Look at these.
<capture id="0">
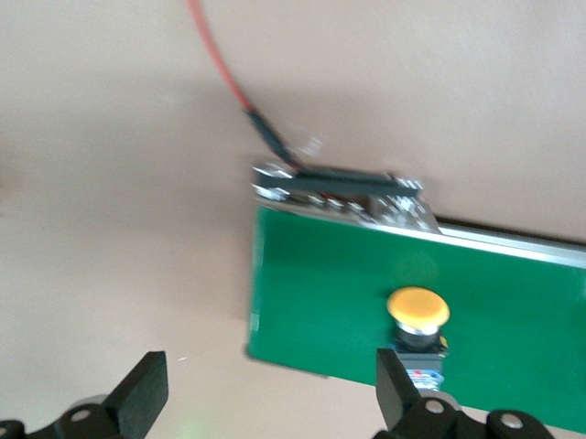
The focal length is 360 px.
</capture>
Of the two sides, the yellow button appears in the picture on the right.
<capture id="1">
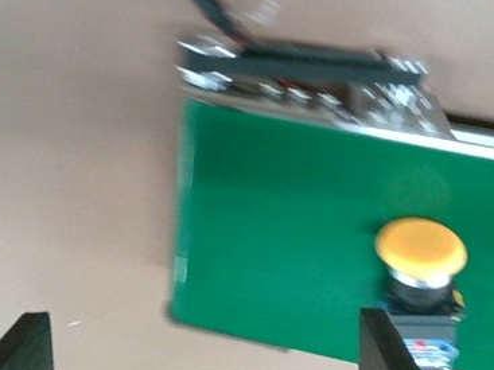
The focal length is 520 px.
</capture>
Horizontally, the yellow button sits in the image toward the right.
